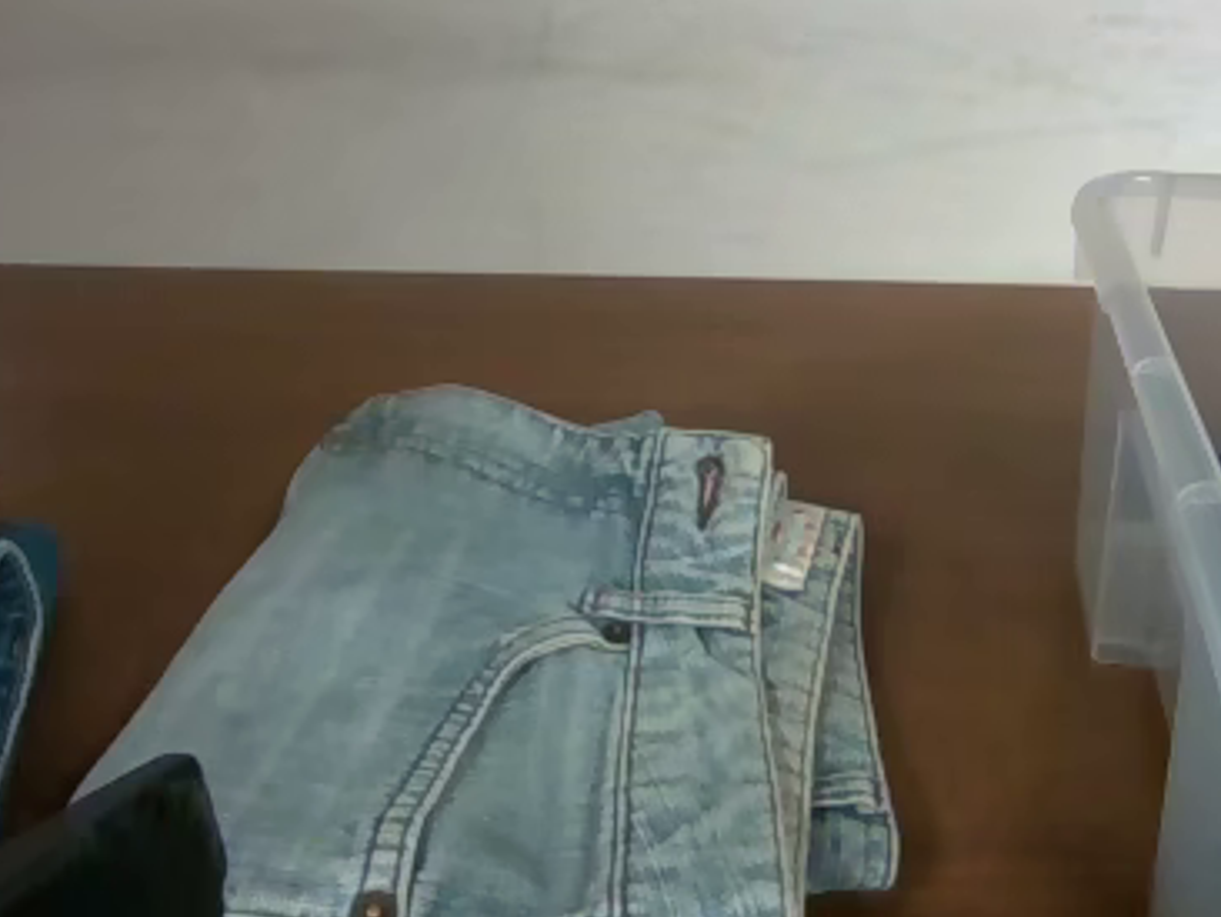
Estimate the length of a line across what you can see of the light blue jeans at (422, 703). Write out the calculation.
Physical span ~ 19.8 cm
Opposite edges: (145, 703), (869, 703)
Span in pixels = 869 - 145 = 724 px
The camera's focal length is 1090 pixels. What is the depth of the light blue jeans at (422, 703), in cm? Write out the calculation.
Distance = focal length * physical span / span in pixels = 1090 * 19.8 / 724 = 29.8 cm
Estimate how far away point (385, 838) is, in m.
0.245
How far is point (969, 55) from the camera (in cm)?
56.6
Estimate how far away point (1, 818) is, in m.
0.280
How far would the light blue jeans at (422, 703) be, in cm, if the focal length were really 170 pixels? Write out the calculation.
Distance = focal length * physical span / span in pixels = 170 * 19.8 / 724 = 4.6 cm
